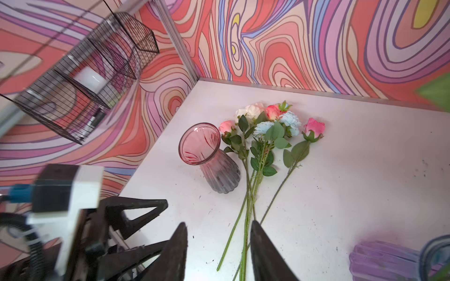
- Distance of the purple vase at (380, 260) from the gripper fingertips?
- 33 centimetres.
